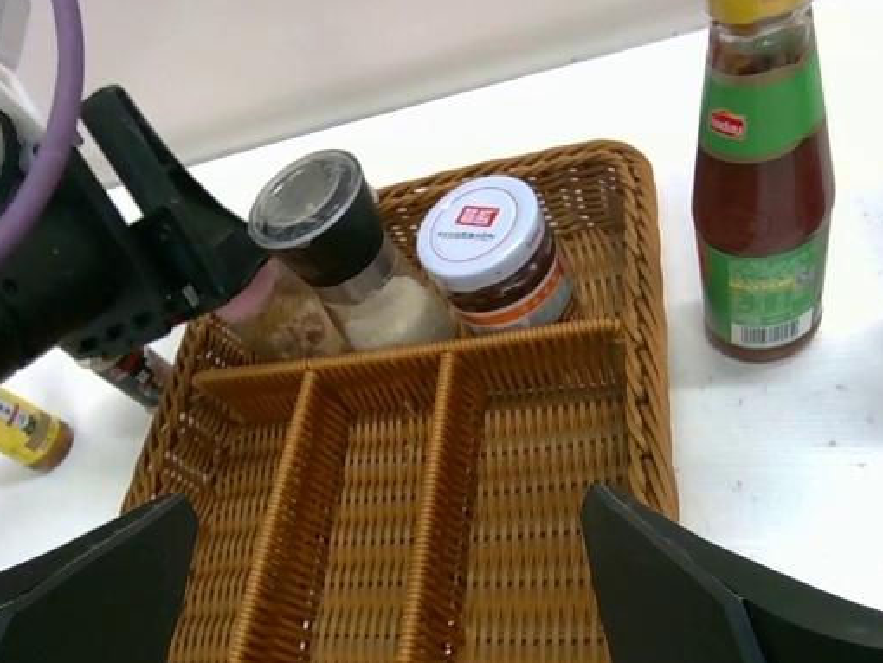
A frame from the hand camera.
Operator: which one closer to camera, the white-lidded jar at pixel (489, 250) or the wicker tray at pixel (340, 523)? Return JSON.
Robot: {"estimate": "white-lidded jar"}
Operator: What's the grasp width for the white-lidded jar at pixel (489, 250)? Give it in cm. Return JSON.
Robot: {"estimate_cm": 5.6}
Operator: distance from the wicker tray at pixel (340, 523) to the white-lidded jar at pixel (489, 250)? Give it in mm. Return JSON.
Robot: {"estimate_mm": 174}
